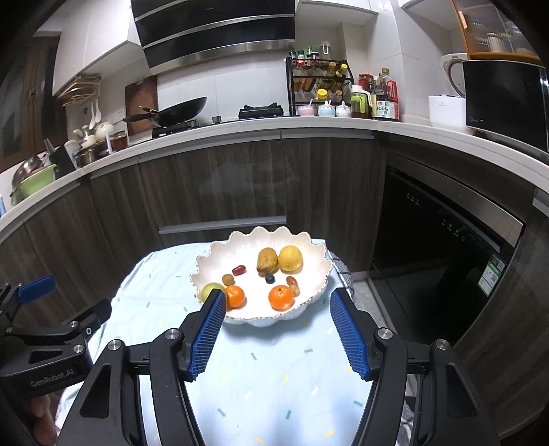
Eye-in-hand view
(1) Distance from camera: which is greater, point (145,368) or point (338,266)?
Solution: point (338,266)
(2) Need depth of point (448,322) from the camera. [centimetres]
Solution: about 39.7 cm
(3) If you measured from the camera, would point (301,118) or point (255,111) be closer?
Solution: point (301,118)
(4) closer one? point (137,279) / point (383,357)
Solution: point (383,357)
(5) Report the point-to-point distance between point (137,279) and point (338,266). [centimetres]
Solution: about 52.5 cm
